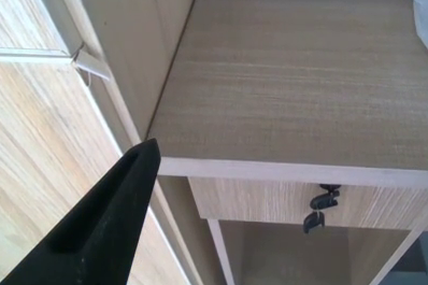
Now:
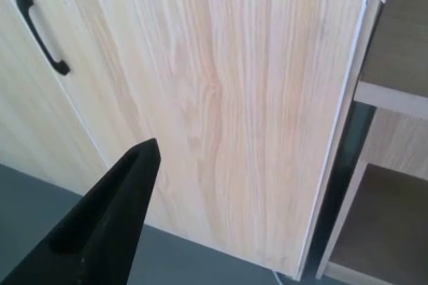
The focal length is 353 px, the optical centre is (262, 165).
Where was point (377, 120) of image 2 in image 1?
[195, 184]
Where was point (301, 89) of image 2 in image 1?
[85, 175]
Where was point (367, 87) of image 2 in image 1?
hidden
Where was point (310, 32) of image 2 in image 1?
[49, 121]
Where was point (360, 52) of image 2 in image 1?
[125, 127]
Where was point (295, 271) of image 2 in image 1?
out of view
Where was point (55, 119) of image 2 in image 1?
out of view
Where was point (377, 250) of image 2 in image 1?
[287, 268]
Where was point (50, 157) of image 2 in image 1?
out of view
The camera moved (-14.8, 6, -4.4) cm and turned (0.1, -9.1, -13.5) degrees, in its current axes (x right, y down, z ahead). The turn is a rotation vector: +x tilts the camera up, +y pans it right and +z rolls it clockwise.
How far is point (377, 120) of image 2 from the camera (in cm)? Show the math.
Same point in image 1: (195, 184)
Lens distortion: small
Without the rotation = (195, 184) rotated by (-0.1, 9.1, 13.5) degrees = (249, 175)
Shift in x = 249 - 377 = -128 px
Pixels from centre = 249 - 262 = -13 px
Depth = (focal length · move right - pixels from centre · move ahead) / shift = (353 · (-14.8) - (-13) · (-4.4)) / (-128) = (-5224.4 - 57.2) / (-128) = -5281.6 / (-128) = 41.3 cm
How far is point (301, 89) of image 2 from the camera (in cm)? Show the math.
Same point in image 1: (85, 175)
Lens distortion: small
Without the rotation = (85, 175) rotated by (-0.1, 9.1, 13.5) degrees = (152, 142)
Shift in x = 152 - 301 = -149 px
Pixels from centre = 152 - 262 = -110 px
Depth = (focal length · move right - pixels from centre · move ahead) / shift = (353 · (-14.8) - (-110) · (-4.4)) / (-149) = (-5224.4 - 484) / (-149) = -5708.4 / (-149) = 38.3 cm
